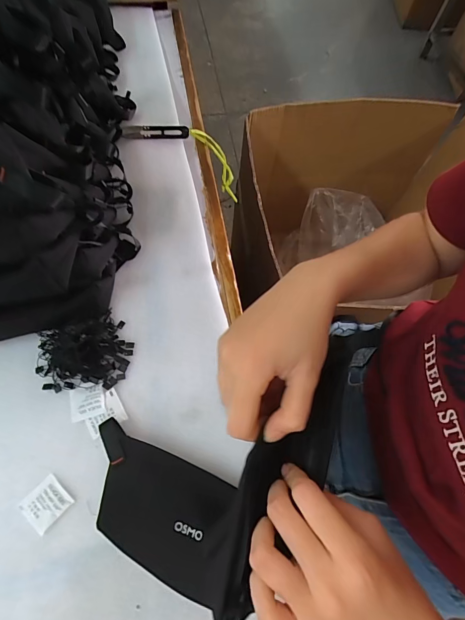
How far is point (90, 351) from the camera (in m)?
0.37
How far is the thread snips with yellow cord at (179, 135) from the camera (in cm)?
55.9
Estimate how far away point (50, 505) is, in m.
0.34
